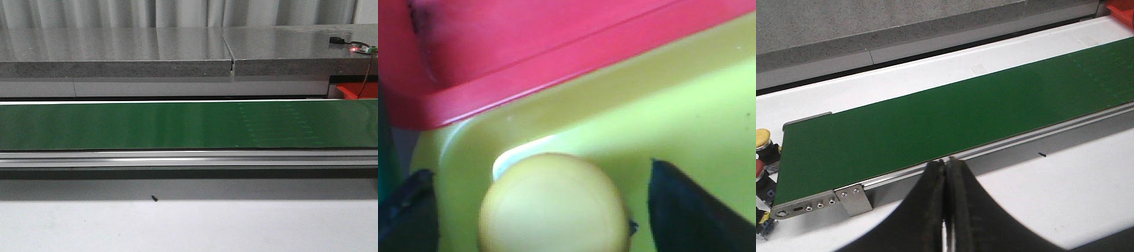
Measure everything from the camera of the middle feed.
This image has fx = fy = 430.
To line up with the yellow tray at (717, 143), the gripper must shift right.
From the end effector fingertips to the yellow button at (555, 227) it is 1.0 centimetres.
Projected onto the approach axis, the distance from the fingertips to the yellow tray at (717, 143) comes to 6.2 centimetres.
